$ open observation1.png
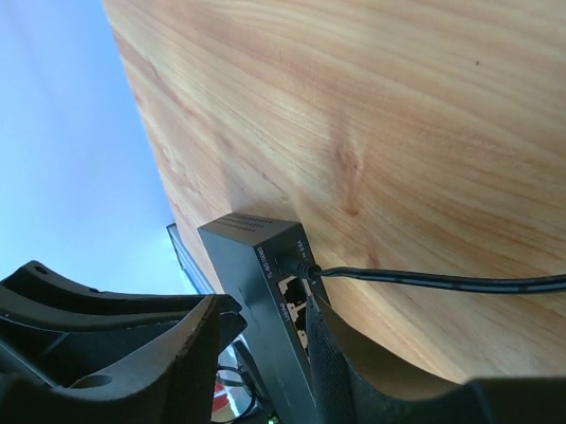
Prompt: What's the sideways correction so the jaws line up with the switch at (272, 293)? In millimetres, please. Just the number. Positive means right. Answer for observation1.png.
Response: 3

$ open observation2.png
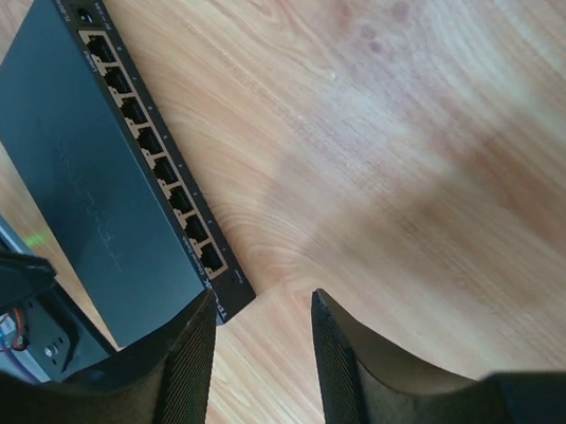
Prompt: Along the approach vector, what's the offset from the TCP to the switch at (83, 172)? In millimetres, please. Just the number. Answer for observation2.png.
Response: 71

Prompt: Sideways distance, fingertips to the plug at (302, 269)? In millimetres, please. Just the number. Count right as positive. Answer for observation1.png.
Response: 16

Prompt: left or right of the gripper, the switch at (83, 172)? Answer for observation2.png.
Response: left

